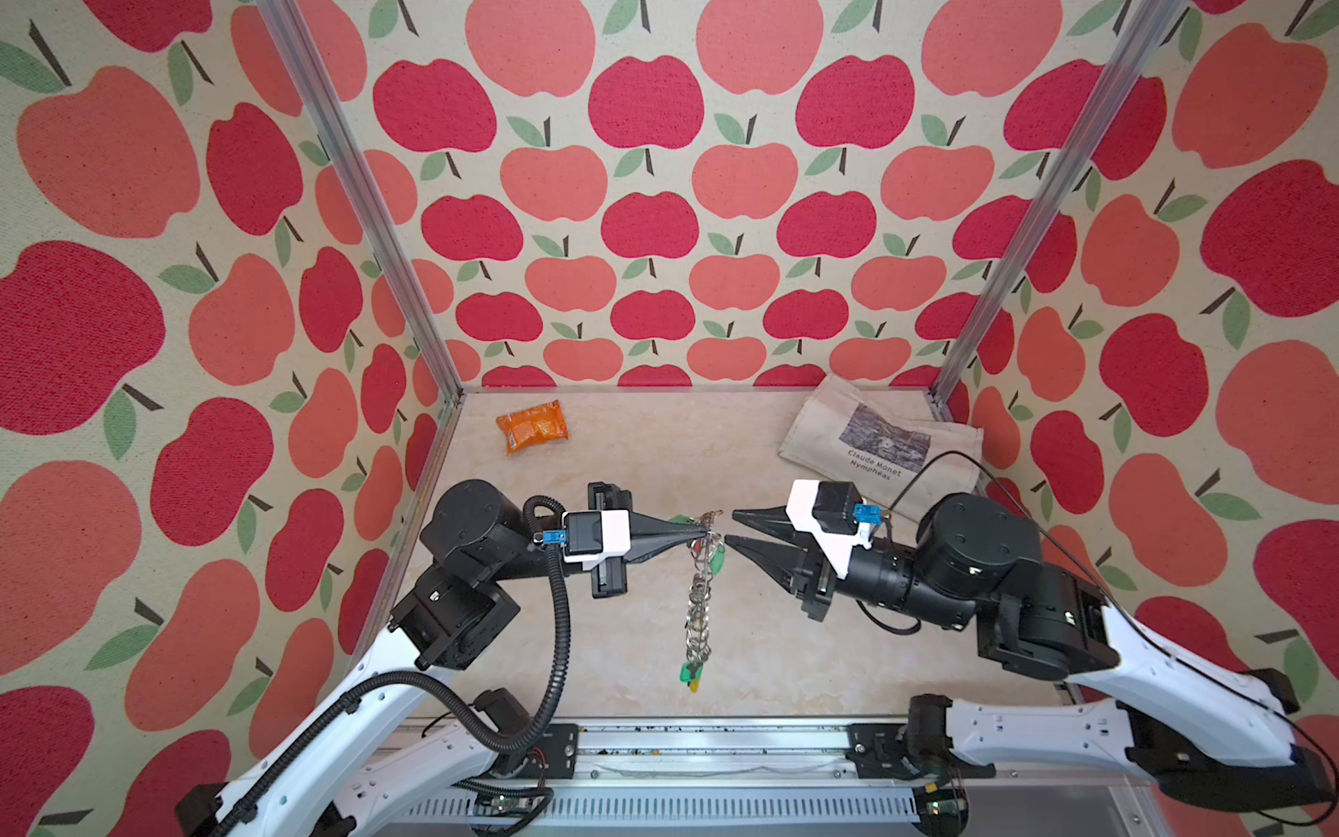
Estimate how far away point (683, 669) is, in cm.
49.7
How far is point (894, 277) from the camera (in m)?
1.058
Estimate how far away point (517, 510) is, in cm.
43.4
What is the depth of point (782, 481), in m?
1.089
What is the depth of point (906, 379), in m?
1.252
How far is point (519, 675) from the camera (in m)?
0.828
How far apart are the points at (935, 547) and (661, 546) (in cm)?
21.5
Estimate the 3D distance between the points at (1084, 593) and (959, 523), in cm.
14.4
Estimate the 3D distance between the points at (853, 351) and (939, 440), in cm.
27.9
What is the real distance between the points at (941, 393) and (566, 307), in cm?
92.2
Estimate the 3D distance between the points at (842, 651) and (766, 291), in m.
0.713
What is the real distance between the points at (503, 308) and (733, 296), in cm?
50.0
